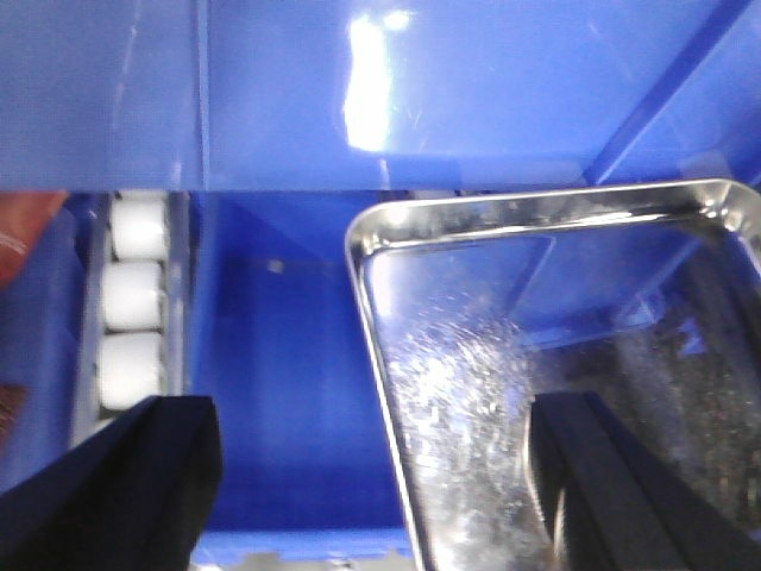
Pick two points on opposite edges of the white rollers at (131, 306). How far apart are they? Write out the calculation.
Actual size ~ 3.1 cm
Opposite edges: (131, 265), (131, 330)
Size in the image = 330 - 265 = 65 px
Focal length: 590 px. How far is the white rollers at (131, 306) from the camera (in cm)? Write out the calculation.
Distance from the camera = focal length * actual size / size in the image = 590 * 3.1 / 65 = 28.1 cm
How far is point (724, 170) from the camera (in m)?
0.326
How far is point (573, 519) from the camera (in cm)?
8.7
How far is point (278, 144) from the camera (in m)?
0.278
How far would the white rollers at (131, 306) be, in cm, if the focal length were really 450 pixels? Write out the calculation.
Distance from the camera = focal length * actual size / size in the image = 450 * 3.1 / 65 = 21.5 cm
